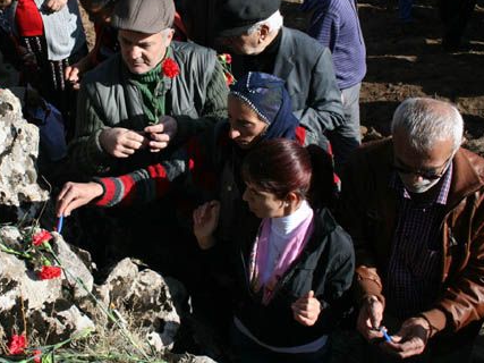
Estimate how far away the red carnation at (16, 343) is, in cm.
265.0
